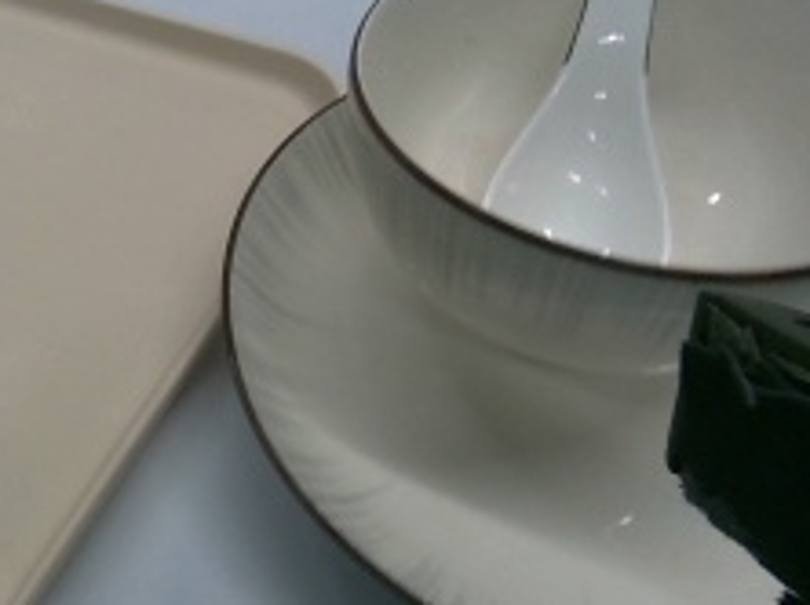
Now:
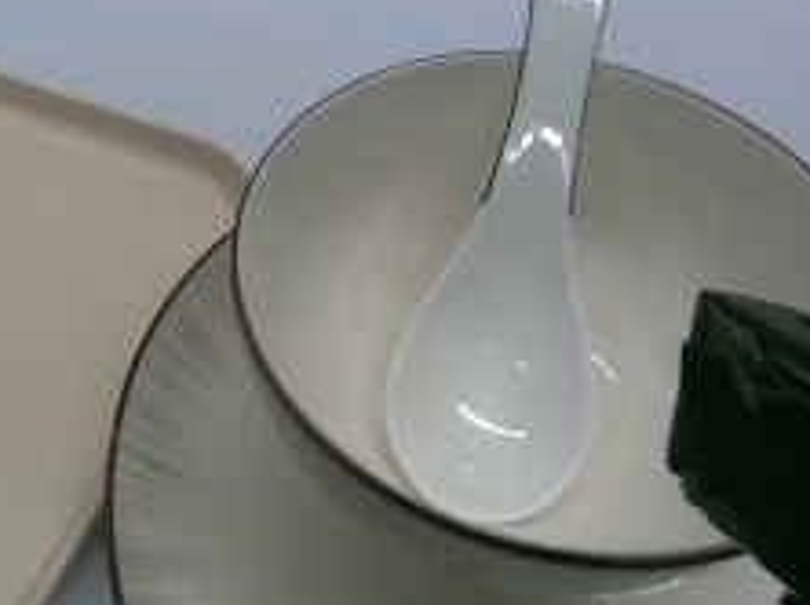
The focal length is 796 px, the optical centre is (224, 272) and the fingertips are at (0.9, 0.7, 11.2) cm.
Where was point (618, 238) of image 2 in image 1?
[693, 114]
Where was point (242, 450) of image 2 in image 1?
[335, 291]
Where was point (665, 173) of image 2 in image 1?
[737, 45]
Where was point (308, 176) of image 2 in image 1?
[398, 52]
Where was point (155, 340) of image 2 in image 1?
[253, 205]
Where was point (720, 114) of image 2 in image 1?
out of view
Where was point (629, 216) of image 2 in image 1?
[701, 89]
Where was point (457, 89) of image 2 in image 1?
out of view
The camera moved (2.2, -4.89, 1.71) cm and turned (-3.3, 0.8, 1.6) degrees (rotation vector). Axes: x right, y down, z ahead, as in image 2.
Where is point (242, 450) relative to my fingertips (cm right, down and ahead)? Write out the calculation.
Same point in image 1: (335, 291)
Lens distortion: small
With the camera's turn undone = (335, 291) rotated by (3.3, -0.8, -1.6) degrees = (324, 242)
Disparity in y = 242 - 450 = -208 px
Pixels from centre = 242 - 272 = -30 px
Depth = (focal length * move down - pixels from centre * move ahead) / disparity = (796 * (-4.89) - (-30) * 1.71) / (-208) = (-3892.44 - (-51.3)) / (-208) = -3841.14 / (-208) = 18.5 cm
Right of the camera = (x - centre x) * depth / focal length = (242 - 224) * 18.5 / 796 = 0.4 cm
Down from the camera = (y - centre y) * depth / focal length = (450 - 272) * 18.5 / 796 = 4.1 cm
From the fingertips = (right, down, depth) - fingertips = (0.4, 4.1, 18.5) - (0.9, 0.7, 11.2) = (-0.5, 3.4, 7.3) cm
Between the fingers? no
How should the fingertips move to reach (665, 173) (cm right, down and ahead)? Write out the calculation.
Same point in image 1: (737, 45)
Lens distortion: small
With the camera's turn undone = (737, 45) rotated by (3.3, -0.8, -1.6) degrees = (724, -18)
Disparity in y = -18 - 173 = -191 px
Pixels from centre = -18 - 272 = -290 px
Depth = (focal length * move down - pixels from centre * move ahead) / disparity = (796 * (-4.89) - (-290) * 1.71) / (-191) = (-3892.44 - (-495.9)) / (-191) = -3396.54 / (-191) = 17.8 cm
Right of the camera = (x - centre x) * depth / focal length = (665 - 224) * 17.8 / 796 = 9.9 cm
Down from the camera = (y - centre y) * depth / focal length = (173 - 272) * 17.8 / 796 = -2.2 cm
From the fingertips = (right, down, depth) - fingertips = (9.9, -2.2, 17.8) - (0.9, 0.7, 11.2) = (9.0, -2.9, 6.6) cm
Between the fingers? no
